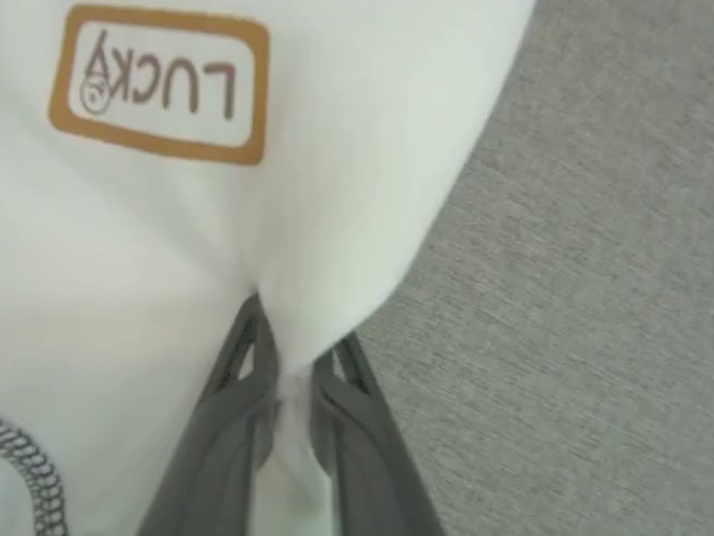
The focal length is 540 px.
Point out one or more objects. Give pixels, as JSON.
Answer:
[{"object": "garment", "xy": [7, 250]}]

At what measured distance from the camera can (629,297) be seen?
0.493 feet

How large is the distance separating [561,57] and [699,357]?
0.09 m

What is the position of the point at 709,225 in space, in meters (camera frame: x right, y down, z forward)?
(0.093, -0.011, 0.158)

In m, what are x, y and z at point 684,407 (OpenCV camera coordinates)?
(0.085, 0.037, 0.156)

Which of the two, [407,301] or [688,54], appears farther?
[688,54]

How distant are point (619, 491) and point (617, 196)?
0.249 feet

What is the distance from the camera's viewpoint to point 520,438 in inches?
5.58

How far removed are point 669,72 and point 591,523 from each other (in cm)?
12.0

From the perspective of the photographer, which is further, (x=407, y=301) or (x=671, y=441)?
(x=671, y=441)

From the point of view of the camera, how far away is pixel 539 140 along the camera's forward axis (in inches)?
5.64

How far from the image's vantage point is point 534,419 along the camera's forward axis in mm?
143

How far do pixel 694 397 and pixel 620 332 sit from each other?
2.9 cm

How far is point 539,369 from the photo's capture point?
0.14 m

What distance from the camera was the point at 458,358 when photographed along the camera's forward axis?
0.14 metres

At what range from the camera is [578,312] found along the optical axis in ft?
0.48

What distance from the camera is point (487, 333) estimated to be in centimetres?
13.9

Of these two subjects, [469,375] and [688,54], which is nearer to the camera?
[469,375]
